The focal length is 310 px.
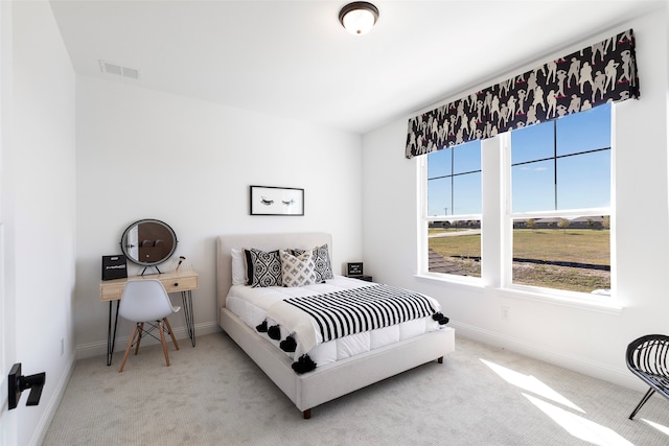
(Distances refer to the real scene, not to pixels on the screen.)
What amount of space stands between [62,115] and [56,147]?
1.22 feet

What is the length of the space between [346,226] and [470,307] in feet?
7.12

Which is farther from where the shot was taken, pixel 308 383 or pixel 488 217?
pixel 488 217

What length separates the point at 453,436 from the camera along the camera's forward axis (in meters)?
1.87

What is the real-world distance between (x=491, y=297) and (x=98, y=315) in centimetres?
403

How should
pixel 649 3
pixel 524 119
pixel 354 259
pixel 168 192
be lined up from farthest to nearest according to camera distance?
pixel 354 259
pixel 168 192
pixel 524 119
pixel 649 3

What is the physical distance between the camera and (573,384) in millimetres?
2418

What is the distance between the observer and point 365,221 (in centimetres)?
499

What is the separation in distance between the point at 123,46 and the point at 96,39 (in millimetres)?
182

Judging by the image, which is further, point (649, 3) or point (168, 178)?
point (168, 178)

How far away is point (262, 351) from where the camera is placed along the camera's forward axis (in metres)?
2.49

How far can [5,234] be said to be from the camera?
75 centimetres

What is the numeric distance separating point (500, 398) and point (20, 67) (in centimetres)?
364

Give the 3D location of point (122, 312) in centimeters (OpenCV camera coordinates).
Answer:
(-186, 79, 268)

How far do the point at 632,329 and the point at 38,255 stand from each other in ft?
13.7

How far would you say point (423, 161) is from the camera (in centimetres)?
412

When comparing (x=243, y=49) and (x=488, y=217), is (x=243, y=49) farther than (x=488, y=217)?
No

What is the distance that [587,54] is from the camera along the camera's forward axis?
2.48m

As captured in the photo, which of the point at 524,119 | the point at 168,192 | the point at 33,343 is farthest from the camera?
the point at 168,192

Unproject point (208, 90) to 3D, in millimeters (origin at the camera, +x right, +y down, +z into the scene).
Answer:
(-1402, -1477, 3400)

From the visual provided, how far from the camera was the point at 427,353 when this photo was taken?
2.65 metres

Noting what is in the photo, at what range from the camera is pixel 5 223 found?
0.75m

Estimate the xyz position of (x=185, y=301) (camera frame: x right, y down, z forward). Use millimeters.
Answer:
(-1707, 898, 3502)
